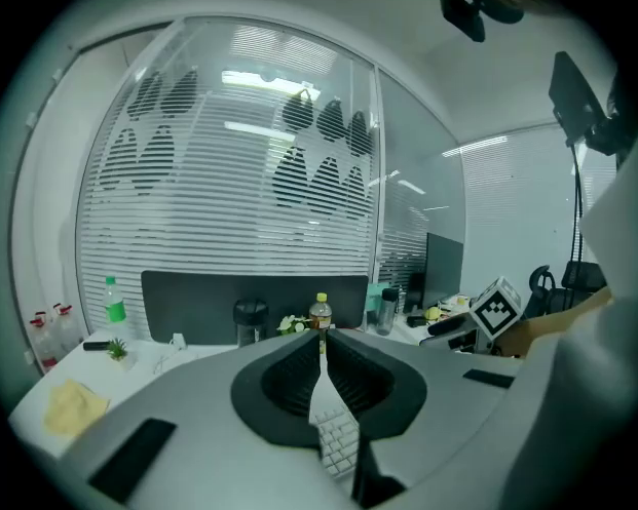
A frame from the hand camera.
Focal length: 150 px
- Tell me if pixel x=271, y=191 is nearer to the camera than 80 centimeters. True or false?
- true
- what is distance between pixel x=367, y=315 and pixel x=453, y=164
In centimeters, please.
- It's about 154.6 centimeters.
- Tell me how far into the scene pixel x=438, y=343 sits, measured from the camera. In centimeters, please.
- The camera is 21.8 centimeters from pixel x=438, y=343.
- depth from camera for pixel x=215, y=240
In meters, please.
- Around 0.439 meters.
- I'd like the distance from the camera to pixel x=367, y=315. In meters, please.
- That's 0.631 meters.
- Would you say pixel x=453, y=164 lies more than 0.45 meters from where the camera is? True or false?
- true
